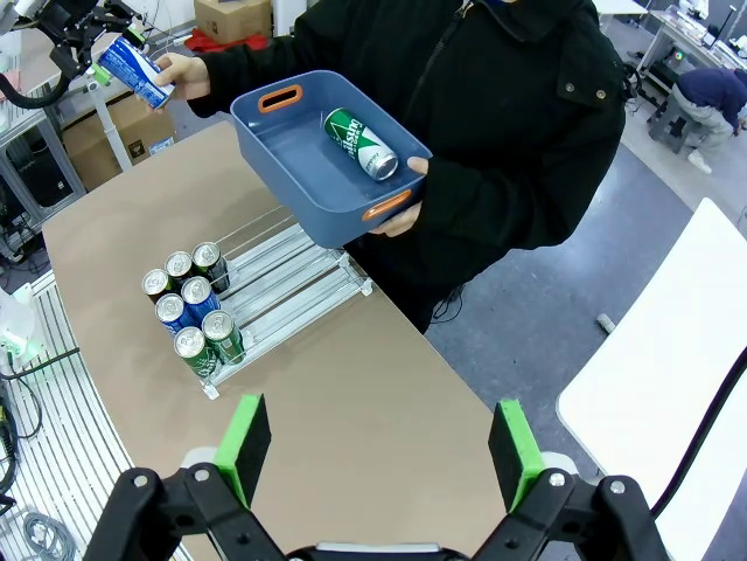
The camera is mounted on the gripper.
Query: Rotate the picture so its left edge becomes the top. Is the green can at <356, 139> now below or above the blue can at <120, 59>?
Result: below
Query: Which side of the green can at <356, 139>, left or right in the camera view, faces away from the blue can at <120, 59>?
Result: right
